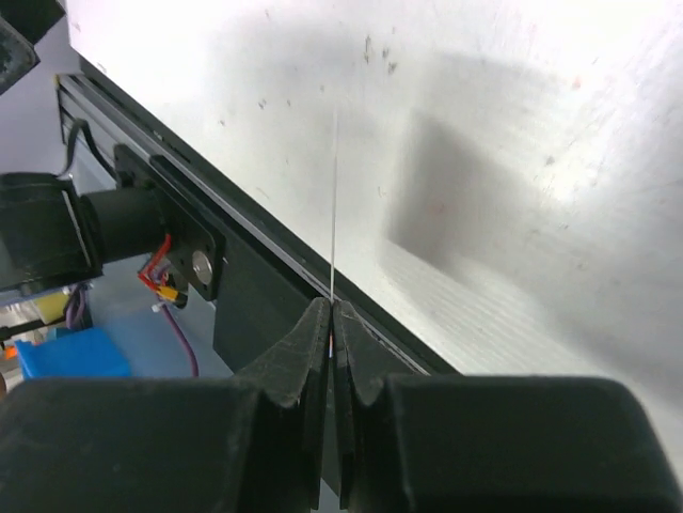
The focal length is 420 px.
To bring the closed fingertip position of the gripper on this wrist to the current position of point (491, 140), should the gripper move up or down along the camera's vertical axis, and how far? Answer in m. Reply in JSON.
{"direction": "up", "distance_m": 0.064}

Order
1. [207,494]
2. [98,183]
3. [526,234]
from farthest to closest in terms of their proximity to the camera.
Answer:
[98,183], [526,234], [207,494]

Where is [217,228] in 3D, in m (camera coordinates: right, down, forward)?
(-0.098, -0.022, 0.336)

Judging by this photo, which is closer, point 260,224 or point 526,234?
point 526,234

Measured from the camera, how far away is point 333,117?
0.727 ft

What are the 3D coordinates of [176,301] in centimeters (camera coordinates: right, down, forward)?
(-16.1, 4.6, 41.5)

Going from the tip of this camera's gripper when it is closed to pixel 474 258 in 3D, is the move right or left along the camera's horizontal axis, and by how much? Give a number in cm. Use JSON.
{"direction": "right", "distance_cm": 6.2}

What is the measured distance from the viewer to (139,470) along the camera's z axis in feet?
0.095

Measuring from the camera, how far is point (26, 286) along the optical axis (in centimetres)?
29.3

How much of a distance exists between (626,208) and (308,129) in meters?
0.160

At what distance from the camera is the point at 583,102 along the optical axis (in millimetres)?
140

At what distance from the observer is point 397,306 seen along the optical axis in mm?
224

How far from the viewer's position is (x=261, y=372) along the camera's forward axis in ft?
0.268

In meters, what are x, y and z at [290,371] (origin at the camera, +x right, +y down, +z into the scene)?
(-0.010, 0.023, 0.083)

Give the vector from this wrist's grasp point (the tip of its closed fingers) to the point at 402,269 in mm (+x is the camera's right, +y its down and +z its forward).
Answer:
(35, -11, 65)

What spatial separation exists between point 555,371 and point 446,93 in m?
0.123

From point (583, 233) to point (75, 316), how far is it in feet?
2.470

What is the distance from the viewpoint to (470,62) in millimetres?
164

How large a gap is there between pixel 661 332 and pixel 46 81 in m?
0.660

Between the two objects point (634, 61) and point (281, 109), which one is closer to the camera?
point (634, 61)

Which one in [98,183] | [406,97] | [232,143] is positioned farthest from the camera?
[98,183]

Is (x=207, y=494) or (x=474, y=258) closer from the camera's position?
(x=207, y=494)

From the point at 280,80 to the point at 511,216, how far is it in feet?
0.507

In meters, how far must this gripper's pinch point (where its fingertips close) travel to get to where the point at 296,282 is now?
0.139

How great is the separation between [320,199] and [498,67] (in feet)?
0.391

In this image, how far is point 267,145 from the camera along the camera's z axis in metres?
0.267

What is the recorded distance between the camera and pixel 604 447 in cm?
3.0
